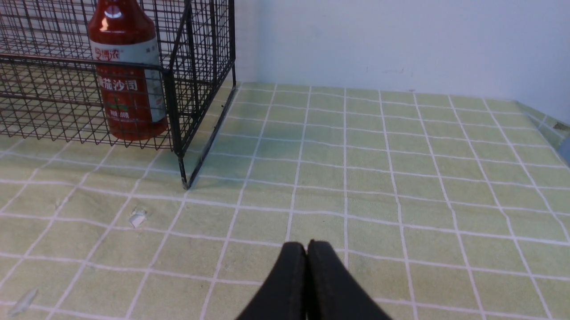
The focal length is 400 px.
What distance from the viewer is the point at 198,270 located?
311mm

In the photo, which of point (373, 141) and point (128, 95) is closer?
point (128, 95)

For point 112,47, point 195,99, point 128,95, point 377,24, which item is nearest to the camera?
point 112,47

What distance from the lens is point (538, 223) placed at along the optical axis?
14.90 inches

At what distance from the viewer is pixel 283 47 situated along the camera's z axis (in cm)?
56.6

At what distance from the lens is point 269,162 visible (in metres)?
0.433

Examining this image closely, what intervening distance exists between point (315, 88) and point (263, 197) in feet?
0.845

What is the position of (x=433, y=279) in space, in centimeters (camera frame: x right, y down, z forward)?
(10.9, 8.8, 31.7)

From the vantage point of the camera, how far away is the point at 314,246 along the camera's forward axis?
0.111m

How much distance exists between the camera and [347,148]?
46.4 cm

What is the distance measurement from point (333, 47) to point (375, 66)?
2.62 inches

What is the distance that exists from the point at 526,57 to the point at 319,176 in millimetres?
360

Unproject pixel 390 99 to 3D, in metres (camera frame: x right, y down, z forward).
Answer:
(0.139, -0.097, 0.577)

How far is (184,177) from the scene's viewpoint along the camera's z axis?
38.0 centimetres

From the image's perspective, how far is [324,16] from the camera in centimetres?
53.7

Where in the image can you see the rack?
[178,110]

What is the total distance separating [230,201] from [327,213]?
0.092m

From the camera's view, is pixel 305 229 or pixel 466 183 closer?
pixel 305 229
